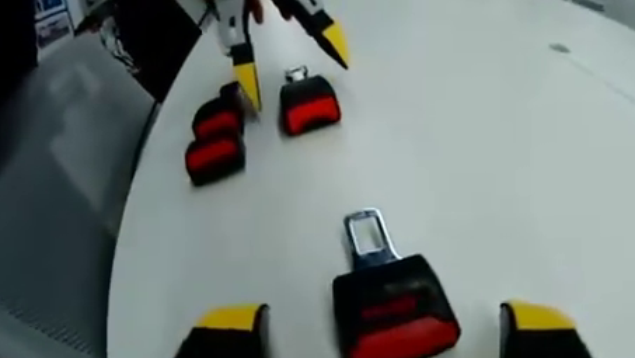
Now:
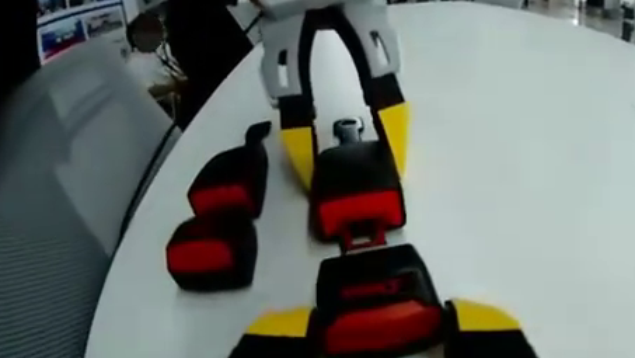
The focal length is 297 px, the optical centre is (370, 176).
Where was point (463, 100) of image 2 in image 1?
[384, 48]
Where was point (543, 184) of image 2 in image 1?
[438, 92]
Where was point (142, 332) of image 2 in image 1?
[166, 224]
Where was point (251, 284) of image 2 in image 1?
[245, 169]
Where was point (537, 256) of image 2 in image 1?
[430, 128]
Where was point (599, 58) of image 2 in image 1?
[515, 8]
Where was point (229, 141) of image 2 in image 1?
[208, 95]
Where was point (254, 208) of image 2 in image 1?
[239, 128]
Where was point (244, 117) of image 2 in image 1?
[214, 80]
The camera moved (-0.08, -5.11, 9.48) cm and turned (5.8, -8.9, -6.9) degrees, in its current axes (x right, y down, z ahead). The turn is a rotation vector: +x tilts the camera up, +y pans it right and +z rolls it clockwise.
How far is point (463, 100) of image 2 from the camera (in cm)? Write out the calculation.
Match in image 1: (384, 48)
Lens distortion: too large to triangulate
Estimated depth ≈ 30.7 cm
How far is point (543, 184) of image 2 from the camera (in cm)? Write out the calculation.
Match in image 1: (438, 92)
Lens distortion: too large to triangulate
Estimated depth ≈ 18.5 cm
